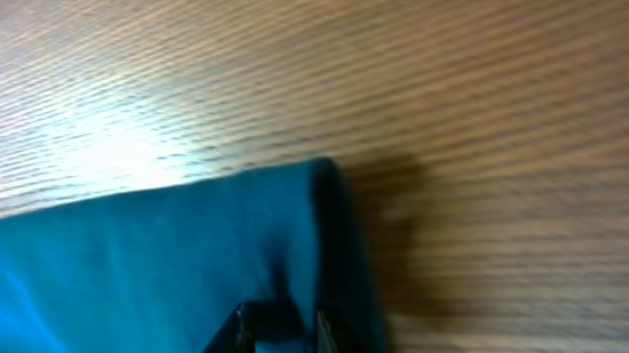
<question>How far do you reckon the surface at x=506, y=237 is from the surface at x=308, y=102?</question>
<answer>About 6.5 centimeters, straight-line.</answer>
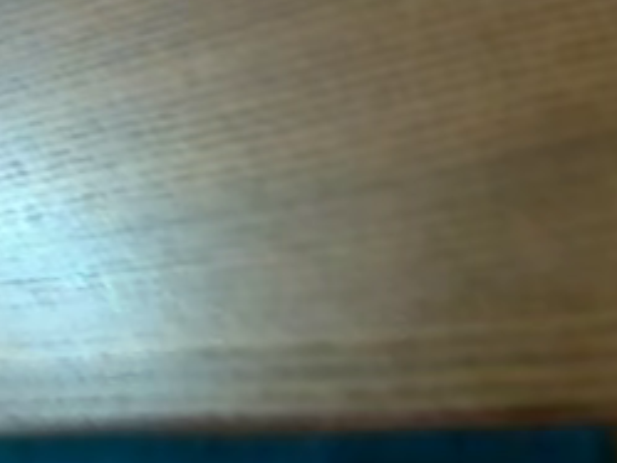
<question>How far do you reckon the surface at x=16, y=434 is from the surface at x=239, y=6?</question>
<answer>About 9.3 centimeters, straight-line.</answer>
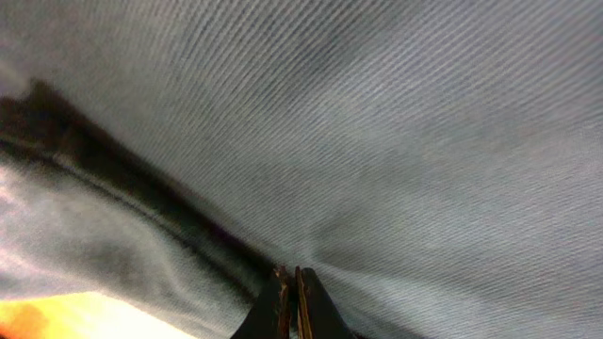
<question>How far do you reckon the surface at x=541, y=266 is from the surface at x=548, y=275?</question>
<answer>About 0.3 centimeters, straight-line.</answer>
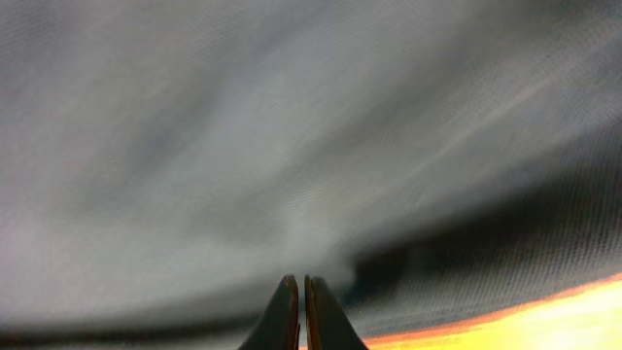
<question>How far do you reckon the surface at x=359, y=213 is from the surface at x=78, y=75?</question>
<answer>About 10.4 centimeters, straight-line.</answer>
